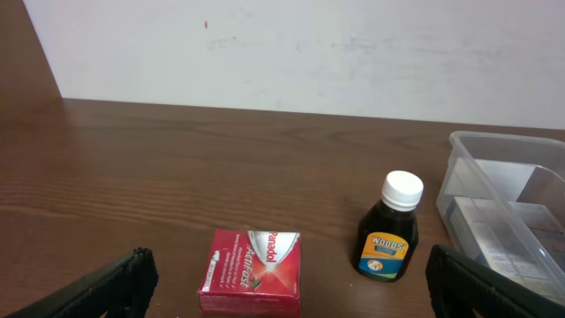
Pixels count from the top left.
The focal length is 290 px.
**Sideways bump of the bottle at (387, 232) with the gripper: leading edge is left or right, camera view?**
right

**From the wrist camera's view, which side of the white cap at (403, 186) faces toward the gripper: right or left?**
left

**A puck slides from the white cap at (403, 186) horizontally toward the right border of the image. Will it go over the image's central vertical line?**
no

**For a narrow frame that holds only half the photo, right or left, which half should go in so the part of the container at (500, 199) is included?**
right

